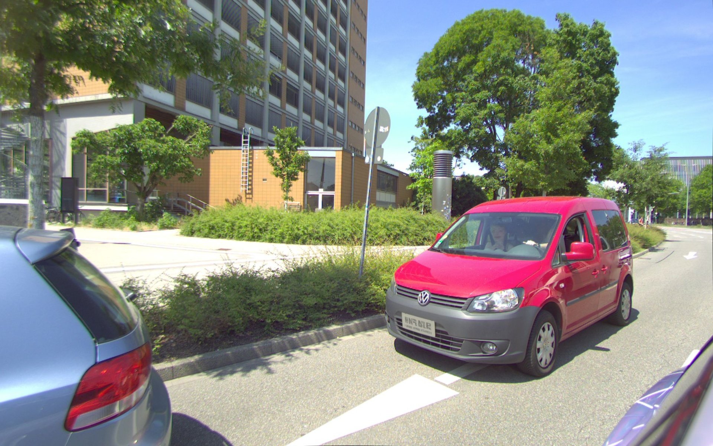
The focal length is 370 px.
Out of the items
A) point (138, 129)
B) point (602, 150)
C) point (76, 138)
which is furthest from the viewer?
point (602, 150)

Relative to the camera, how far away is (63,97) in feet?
14.0

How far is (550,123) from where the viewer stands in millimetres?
10764

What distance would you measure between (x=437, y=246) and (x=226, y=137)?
101 ft

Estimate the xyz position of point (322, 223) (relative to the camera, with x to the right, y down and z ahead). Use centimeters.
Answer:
(-121, 20, 1514)

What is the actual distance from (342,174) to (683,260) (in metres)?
16.4

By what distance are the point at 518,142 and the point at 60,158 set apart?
2807cm

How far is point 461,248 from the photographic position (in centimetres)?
477

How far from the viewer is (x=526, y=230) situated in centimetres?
606

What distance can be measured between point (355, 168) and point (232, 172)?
8.23 metres

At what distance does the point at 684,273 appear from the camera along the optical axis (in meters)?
10.3

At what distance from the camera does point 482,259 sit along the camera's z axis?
3.94 meters

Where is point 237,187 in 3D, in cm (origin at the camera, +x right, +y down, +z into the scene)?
(-761, -202, 2450)

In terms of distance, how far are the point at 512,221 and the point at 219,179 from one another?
22617mm

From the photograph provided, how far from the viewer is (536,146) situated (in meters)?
10.6

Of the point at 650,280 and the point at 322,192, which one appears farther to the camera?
the point at 322,192

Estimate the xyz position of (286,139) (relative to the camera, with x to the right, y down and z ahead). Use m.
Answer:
(-3.02, -3.56, 17.14)

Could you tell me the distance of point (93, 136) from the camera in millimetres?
20090

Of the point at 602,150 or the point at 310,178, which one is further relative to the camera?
the point at 602,150

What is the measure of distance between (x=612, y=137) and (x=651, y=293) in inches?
1102

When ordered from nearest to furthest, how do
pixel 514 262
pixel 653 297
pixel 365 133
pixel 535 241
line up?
1. pixel 514 262
2. pixel 535 241
3. pixel 365 133
4. pixel 653 297

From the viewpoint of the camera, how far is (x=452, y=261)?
4011mm

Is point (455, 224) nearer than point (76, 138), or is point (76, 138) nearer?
point (455, 224)
